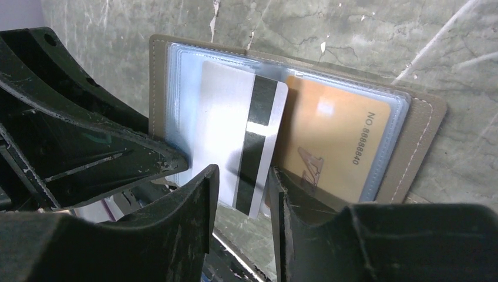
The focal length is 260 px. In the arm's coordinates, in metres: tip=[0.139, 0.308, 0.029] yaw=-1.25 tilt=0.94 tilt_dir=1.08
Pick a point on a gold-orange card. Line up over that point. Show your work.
Gold-orange card: at (335, 147)
Spot straight below the gripper: (246, 170)
Error right in the image: about 0.048 m
Error up in the image: about 0.022 m
Image right, in the arm's axes = (cos(yaw), sin(yaw)) = (cos(-1.25), sin(-1.25)) = (0.315, -0.949)
Image up, in the arm's axes = (-sin(yaw), cos(yaw)) = (0.949, 0.315)
Move = error right * image right + error up * image up = 0.048 * (0.315, -0.949) + 0.022 * (0.949, 0.315) = (0.036, -0.039) m
Goal = tip + move = (0.139, 0.308) + (0.036, -0.039) = (0.175, 0.269) m
Length of the move = sqrt(0.036^2 + (-0.039)^2) = 0.053 m
Lined up before moving (within 0.02 m)? 0.053 >= 0.02, so no
